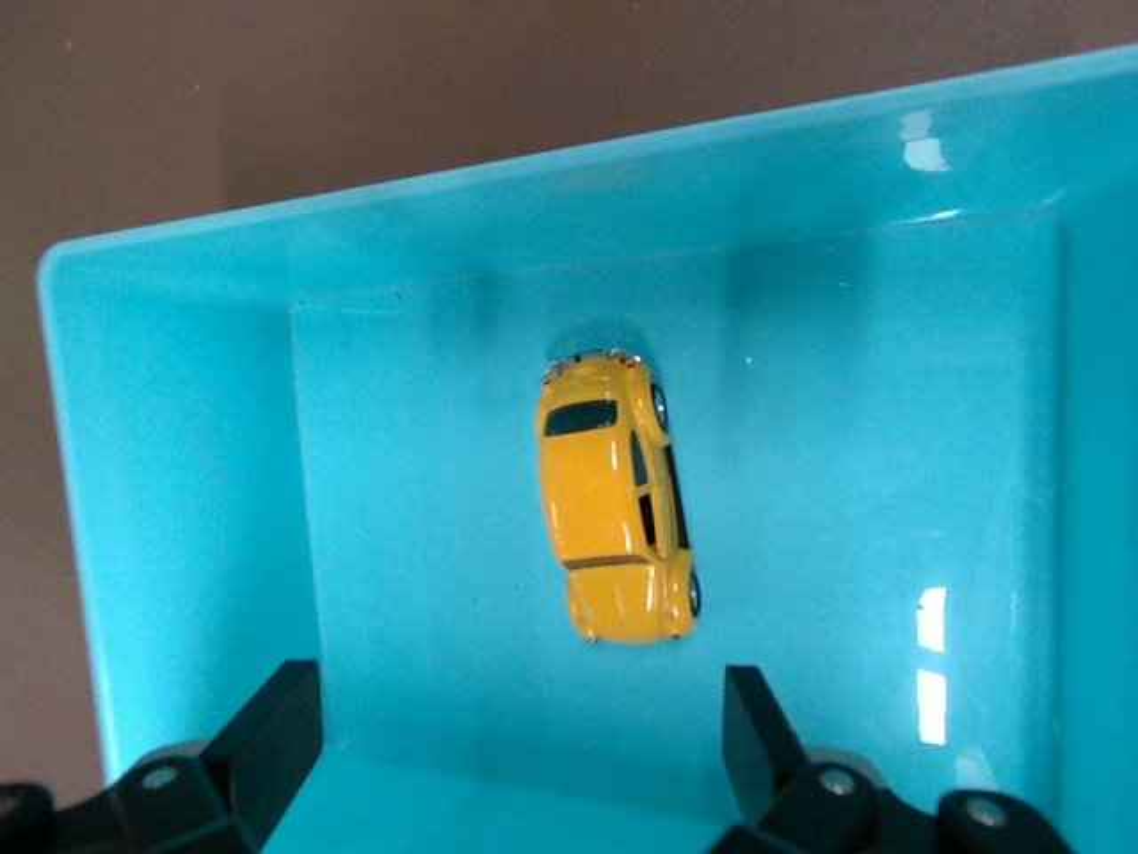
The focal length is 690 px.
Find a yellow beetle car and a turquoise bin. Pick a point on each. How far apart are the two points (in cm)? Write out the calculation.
Yellow beetle car: at (610, 490), depth ~ 22.8 cm
Turquoise bin: at (875, 292), depth ~ 22.5 cm
Gap across the image ~ 10.8 cm
Depth gap = 22.8 - 22.5 = 0.3 cm
Total distance = sqrt(gap across the image**2 + depth gap**2) = sqrt(10.8**2 + 0.3**2) = 10.8 cm
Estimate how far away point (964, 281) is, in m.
0.21
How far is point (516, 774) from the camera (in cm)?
28.8
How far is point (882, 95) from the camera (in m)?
0.13
